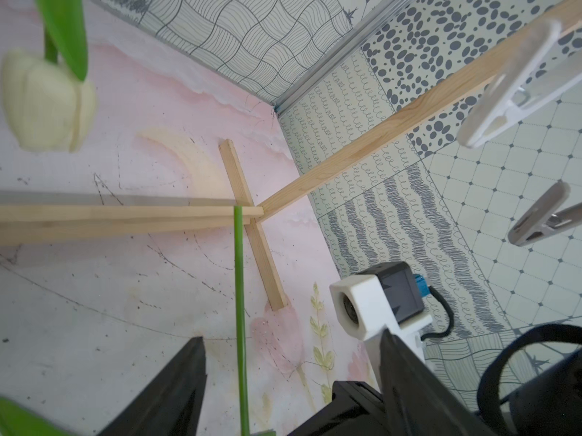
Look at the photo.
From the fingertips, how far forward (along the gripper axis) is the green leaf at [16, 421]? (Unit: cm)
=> 1.7 cm more.
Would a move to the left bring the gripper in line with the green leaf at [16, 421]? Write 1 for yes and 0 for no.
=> 1
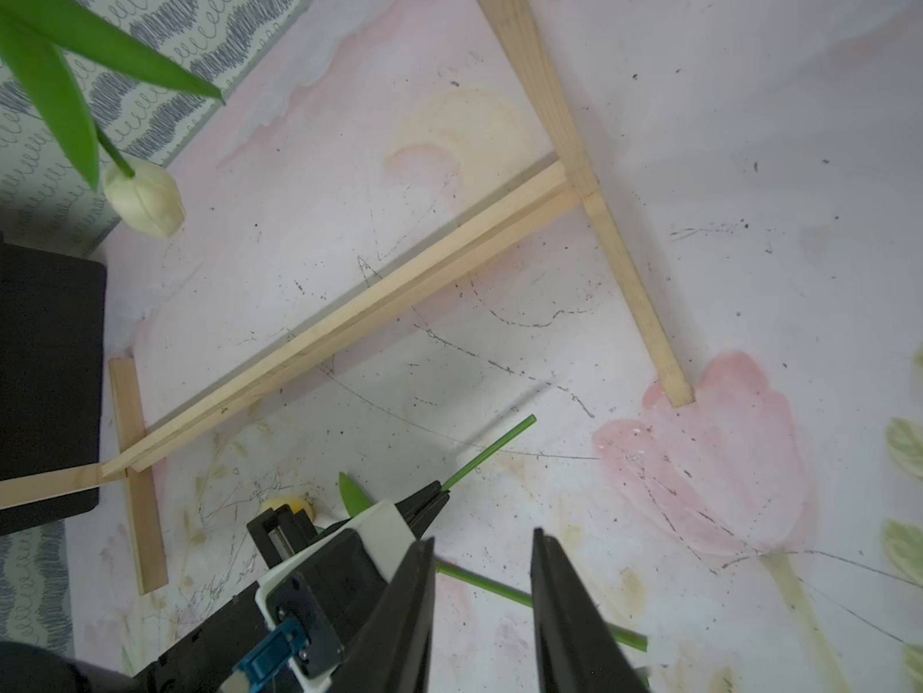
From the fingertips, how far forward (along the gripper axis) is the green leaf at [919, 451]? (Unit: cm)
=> 7.8 cm more.
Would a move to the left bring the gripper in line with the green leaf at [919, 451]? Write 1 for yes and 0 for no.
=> 0
